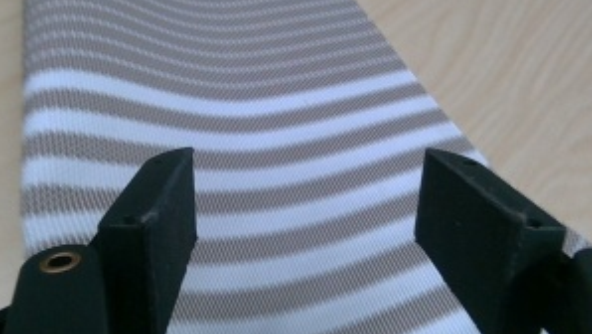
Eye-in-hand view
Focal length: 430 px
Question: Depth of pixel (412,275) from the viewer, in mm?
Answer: It's roughly 200 millimeters from the lens.

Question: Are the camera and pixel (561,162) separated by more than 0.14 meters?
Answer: Yes.

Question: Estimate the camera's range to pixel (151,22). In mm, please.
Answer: The depth is 256 millimeters.

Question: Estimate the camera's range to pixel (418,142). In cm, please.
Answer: Its depth is about 24.6 centimeters.

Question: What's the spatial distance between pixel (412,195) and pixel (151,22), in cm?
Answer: My estimate is 18.2 centimeters.

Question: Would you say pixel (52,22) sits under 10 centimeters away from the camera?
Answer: No.

